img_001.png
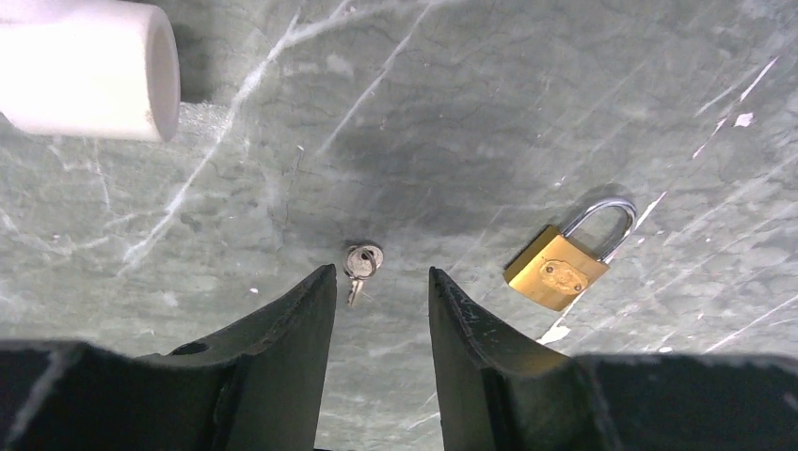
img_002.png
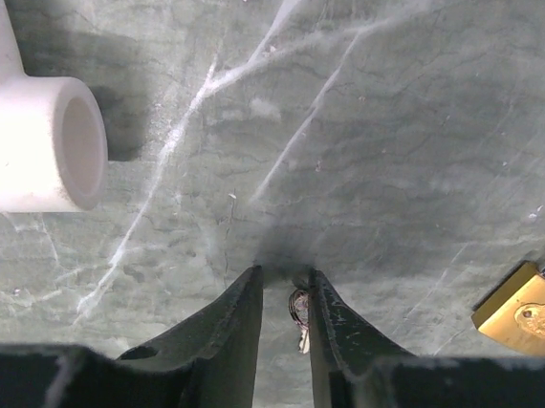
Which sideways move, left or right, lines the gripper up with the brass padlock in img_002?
Right.
